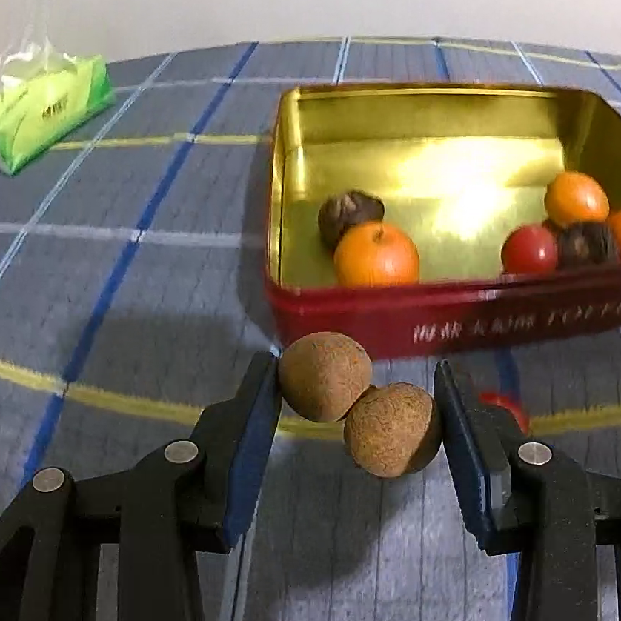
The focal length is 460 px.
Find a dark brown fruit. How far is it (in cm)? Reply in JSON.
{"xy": [351, 208], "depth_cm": 24.2}
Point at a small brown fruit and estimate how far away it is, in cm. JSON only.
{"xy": [392, 425], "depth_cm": 9.8}
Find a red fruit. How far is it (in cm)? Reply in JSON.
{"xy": [532, 248], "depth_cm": 21.4}
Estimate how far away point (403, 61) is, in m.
0.445
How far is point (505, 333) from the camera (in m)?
0.196
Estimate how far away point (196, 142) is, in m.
0.335
